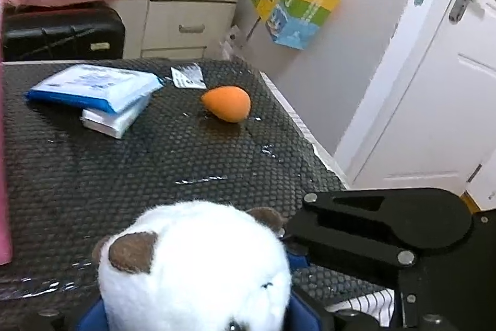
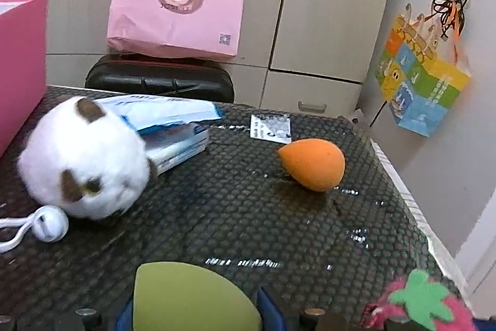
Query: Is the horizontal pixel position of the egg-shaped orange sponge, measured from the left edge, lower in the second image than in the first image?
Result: no
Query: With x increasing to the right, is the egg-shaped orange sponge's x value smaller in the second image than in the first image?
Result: no
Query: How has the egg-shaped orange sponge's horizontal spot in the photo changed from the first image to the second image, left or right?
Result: right
